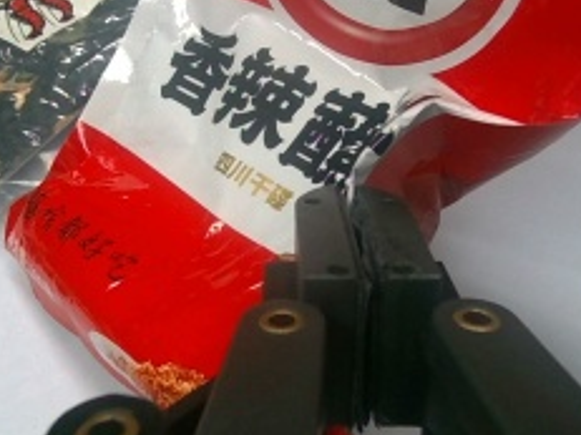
Query: How far is the spot at pixel (252, 13) from where the picture was taken?
Result: 15.0 centimeters
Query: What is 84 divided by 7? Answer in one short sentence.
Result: 84 divided by 7 is 12.
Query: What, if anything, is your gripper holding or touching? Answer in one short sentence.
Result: My gripper is pinching the edge of a red and white plastic packet.
Query: What is the distance between the camera and the red packet at (272, 129)?
Result: 13.9 centimeters
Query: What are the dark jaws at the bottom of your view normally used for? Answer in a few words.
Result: Gripping and picking up objects
Query: The spot at pixel (227, 86) further away than the spot at pixel (348, 388)?
Result: yes
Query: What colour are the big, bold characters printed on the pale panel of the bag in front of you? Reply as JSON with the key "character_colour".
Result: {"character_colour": "black"}
